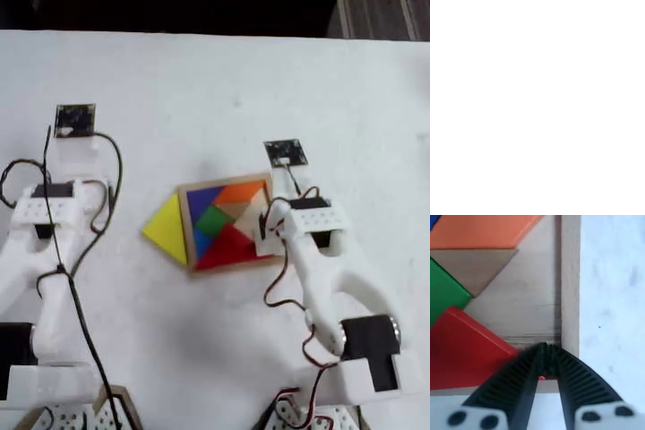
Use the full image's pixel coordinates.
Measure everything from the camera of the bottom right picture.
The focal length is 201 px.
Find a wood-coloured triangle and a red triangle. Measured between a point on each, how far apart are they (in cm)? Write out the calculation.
Wood-coloured triangle: pixel (473, 266), depth ≈ 11.1 cm
Red triangle: pixel (455, 354), depth ≈ 12.5 cm
Offset in the image plane ≈ 5.3 cm
Depth offset = 12.5 - 11.1 = 1.4 cm
Distance = sqrt(offset in the image plane^2 + depth offset^2) = sqrt(5.3^2 + 1.4^2) = 5.5 cm
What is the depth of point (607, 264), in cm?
11.6
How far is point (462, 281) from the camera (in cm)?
11.3
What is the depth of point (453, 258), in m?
0.110
